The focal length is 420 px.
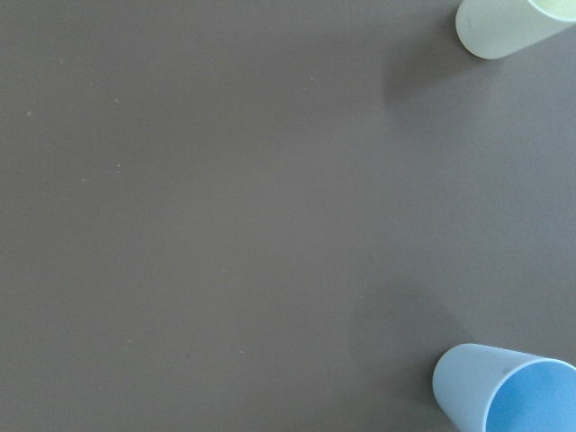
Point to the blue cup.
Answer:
[504,391]

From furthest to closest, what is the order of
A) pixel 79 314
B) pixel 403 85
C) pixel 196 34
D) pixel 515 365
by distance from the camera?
1. pixel 403 85
2. pixel 196 34
3. pixel 79 314
4. pixel 515 365

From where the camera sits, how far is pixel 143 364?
0.287 metres

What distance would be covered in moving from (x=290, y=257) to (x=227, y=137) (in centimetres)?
9.9

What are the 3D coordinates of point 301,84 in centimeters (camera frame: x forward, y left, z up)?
(31.6, -1.0, 10.1)

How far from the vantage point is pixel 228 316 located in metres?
0.297

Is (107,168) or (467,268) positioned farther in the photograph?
(467,268)

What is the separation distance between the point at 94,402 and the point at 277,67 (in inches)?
10.58

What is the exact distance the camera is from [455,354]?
0.303 metres

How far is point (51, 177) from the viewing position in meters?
0.286

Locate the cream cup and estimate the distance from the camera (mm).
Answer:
[504,28], 292 mm

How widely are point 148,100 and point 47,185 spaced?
91mm

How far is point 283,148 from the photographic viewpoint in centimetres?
31.1

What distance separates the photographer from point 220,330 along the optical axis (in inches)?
11.63

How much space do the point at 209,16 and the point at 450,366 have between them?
308 millimetres

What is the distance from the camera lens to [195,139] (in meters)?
0.302

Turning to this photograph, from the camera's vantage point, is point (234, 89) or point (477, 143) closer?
point (234, 89)

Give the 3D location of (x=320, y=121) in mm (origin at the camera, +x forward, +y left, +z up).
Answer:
(316, -24, 73)

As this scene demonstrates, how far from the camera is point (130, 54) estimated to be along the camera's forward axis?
0.983 feet
